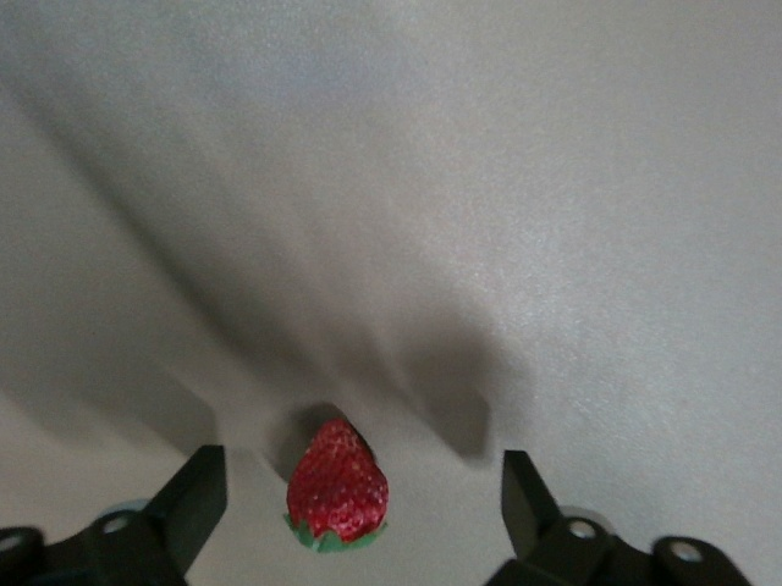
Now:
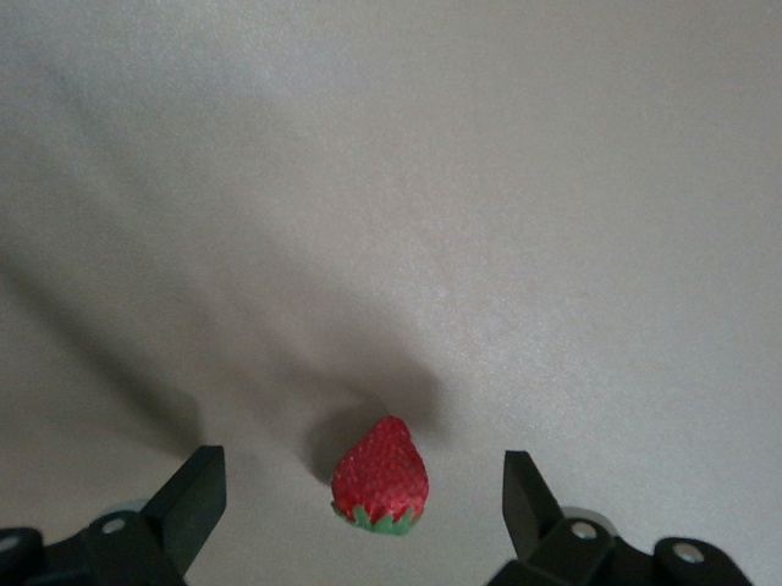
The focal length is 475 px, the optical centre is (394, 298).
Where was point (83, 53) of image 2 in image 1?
[171, 117]
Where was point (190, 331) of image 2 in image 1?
[256, 400]
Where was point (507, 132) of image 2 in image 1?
[622, 223]
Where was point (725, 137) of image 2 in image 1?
out of view
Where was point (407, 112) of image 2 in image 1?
[509, 195]
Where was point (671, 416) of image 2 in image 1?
[760, 538]
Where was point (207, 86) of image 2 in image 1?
[294, 155]
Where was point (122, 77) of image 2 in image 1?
[208, 143]
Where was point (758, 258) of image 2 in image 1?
out of view
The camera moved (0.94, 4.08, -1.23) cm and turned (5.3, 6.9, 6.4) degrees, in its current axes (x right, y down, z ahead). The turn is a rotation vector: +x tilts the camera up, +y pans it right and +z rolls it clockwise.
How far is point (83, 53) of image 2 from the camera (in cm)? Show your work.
Same point in image 1: (171, 117)
Lens distortion: small
With the camera's turn undone = (171, 117) rotated by (-5.3, -6.9, -6.4) degrees = (87, 185)
Shift in y = 185 - 53 = 132 px
Pixels from centre = 185 - 298 = -113 px
Depth = (focal length * move down - pixels from centre * move ahead) / shift = (475 * 4.08 - (-113) * (-1.23)) / 132 = (1938 - 138.99) / 132 = 1799.01 / 132 = 13.6 cm
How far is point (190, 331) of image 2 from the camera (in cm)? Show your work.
Same point in image 1: (256, 400)
Lens distortion: small
With the camera's turn undone = (256, 400) rotated by (-5.3, -6.9, -6.4) degrees = (203, 472)
Shift in y = 472 - 331 = 141 px
Pixels from centre = 472 - 298 = 174 px
Depth = (focal length * move down - pixels from centre * move ahead) / shift = (475 * 4.08 - 174 * (-1.23)) / 141 = (1938 - (-214.02)) / 141 = 2152.02 / 141 = 15.3 cm
